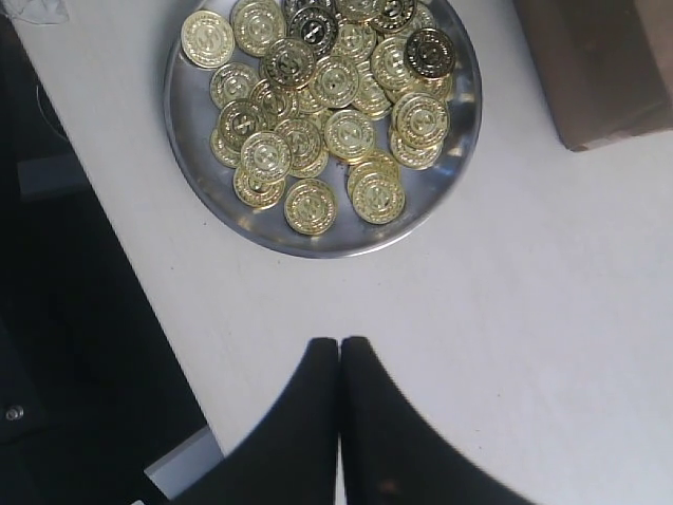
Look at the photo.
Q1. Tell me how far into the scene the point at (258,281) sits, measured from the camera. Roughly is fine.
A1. 34 cm or so.

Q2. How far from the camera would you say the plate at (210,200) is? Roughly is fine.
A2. About 33 cm.

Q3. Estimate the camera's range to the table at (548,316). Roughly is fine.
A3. The camera is 35 cm from the table at (548,316).

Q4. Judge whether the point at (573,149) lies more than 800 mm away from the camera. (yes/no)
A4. no

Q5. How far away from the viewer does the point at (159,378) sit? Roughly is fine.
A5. Depth: 53 cm.

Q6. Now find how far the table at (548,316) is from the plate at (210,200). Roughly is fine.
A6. approx 24 cm

